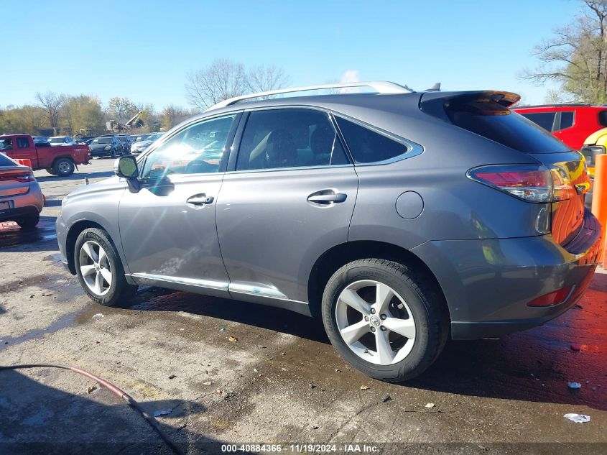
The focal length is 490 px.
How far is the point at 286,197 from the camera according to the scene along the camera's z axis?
3352mm

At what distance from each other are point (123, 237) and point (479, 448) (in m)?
3.33

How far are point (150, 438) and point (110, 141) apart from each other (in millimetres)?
40254

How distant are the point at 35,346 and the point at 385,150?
324cm

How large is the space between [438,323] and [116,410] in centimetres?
203

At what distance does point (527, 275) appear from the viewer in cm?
265

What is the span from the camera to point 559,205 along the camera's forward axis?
2773mm

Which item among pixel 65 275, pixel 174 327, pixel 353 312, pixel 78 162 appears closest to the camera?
pixel 353 312

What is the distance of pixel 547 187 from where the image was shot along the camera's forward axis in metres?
2.70

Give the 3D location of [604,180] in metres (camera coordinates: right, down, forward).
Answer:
(3.17, -0.49, 5.15)

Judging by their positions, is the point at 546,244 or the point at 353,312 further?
the point at 353,312

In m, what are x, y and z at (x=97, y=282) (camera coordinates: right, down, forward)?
(-2.03, 0.54, 4.81)

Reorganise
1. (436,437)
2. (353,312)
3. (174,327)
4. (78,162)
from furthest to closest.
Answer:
(78,162) → (174,327) → (353,312) → (436,437)

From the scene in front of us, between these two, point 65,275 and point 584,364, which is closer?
point 584,364

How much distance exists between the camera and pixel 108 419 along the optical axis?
2920 mm

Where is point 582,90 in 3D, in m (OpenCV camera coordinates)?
(22.57, -11.03, 39.50)

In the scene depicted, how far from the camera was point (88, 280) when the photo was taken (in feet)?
16.1

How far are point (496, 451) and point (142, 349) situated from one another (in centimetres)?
266

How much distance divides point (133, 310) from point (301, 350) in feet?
6.46

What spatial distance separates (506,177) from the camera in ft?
8.84

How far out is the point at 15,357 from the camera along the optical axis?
3.82 metres

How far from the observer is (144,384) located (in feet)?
10.9

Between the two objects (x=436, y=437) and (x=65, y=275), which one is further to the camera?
(x=65, y=275)
